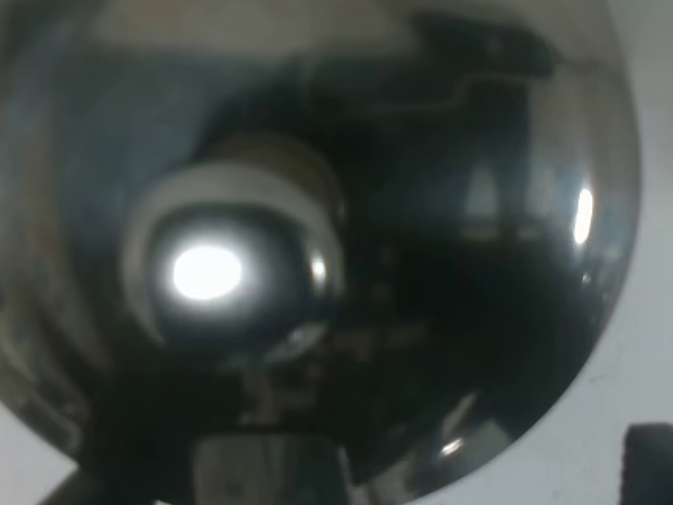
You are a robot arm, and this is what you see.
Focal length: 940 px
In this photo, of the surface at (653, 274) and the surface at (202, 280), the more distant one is the surface at (653, 274).
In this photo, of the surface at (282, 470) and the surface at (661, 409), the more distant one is the surface at (661, 409).
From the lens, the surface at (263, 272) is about 8 cm away.
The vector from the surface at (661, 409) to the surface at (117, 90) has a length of 14 cm.
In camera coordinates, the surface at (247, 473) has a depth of 10 cm.
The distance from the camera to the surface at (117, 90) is 9 cm.
